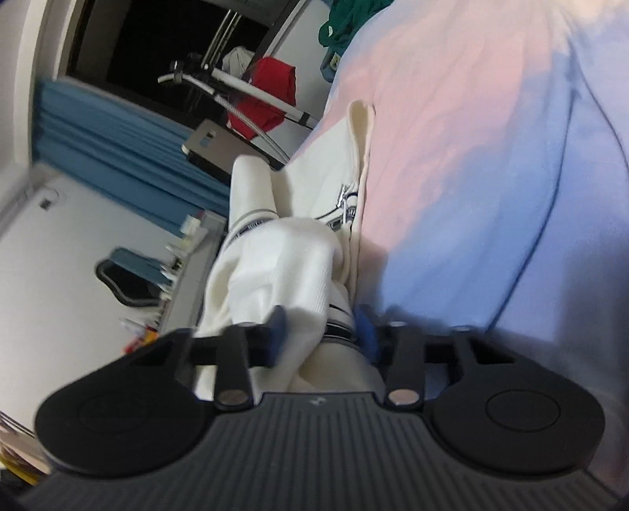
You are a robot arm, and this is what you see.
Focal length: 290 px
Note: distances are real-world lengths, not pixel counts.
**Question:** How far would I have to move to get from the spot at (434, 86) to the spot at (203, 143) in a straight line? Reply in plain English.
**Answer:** Estimated: 107 cm.

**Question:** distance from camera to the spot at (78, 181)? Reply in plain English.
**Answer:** The camera is 186 cm from the spot at (78, 181).

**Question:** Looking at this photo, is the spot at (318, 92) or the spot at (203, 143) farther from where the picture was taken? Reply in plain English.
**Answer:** The spot at (318, 92), by depth.

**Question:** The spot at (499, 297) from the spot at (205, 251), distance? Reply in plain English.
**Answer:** approx 189 cm

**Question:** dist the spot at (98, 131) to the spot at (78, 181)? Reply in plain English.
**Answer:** Best guess: 63 cm.

